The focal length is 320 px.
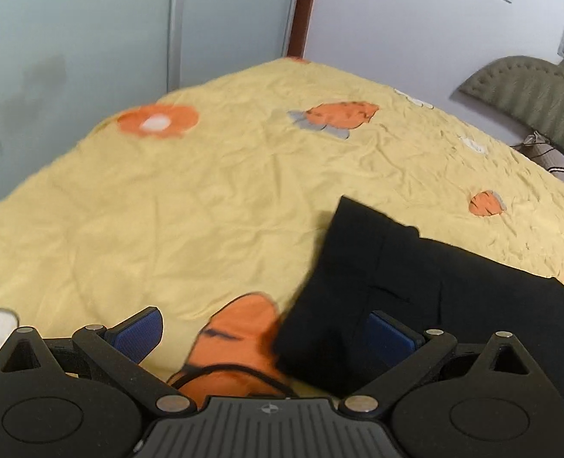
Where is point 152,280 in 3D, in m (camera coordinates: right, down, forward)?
(-0.085, 0.034, 0.197)

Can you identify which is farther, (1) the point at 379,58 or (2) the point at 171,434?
(1) the point at 379,58

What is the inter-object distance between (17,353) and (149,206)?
0.618 ft

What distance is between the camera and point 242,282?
0.695ft

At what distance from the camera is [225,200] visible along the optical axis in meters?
0.268

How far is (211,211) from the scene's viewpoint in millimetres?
256

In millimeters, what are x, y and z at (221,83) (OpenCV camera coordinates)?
(-95, -233, 470)

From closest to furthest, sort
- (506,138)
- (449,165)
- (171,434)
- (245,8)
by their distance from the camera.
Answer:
(171,434), (449,165), (245,8), (506,138)

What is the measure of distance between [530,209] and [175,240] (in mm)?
506

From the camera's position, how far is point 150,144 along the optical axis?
0.989ft

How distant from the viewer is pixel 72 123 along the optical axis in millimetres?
486

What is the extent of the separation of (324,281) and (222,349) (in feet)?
0.271

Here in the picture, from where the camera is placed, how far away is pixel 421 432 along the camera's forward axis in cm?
4.9

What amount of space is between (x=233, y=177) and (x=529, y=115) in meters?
1.358

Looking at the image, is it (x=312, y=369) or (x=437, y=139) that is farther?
(x=437, y=139)

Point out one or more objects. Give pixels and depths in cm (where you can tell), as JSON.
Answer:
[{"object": "grey headboard", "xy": [552, 98]}, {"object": "yellow bedspread", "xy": [187, 214], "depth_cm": 24.7}, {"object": "black pants", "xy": [423, 295], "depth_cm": 22.7}]

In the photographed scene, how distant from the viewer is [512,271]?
0.853ft

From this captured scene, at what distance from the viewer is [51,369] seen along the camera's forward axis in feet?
0.196
